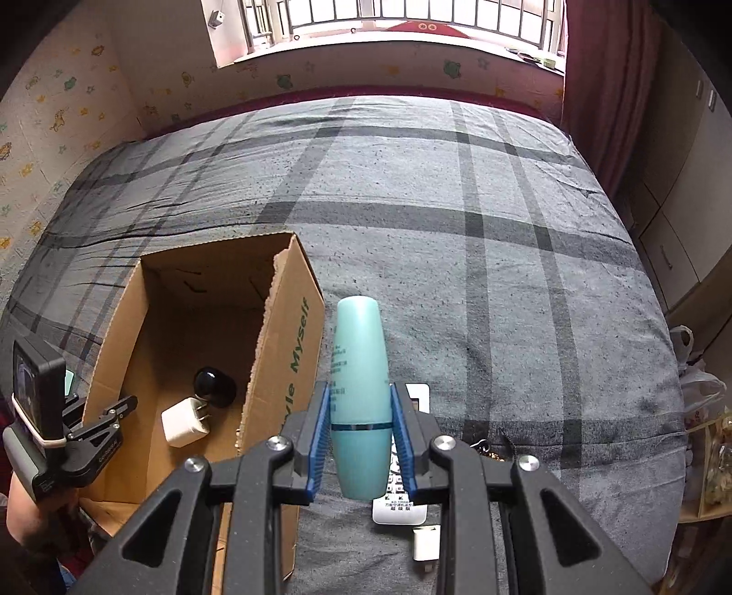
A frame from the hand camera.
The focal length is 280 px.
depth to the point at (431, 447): 75 mm
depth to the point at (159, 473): 232 mm
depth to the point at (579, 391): 239 mm
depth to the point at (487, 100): 762 mm
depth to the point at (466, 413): 251 mm
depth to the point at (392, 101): 605 mm
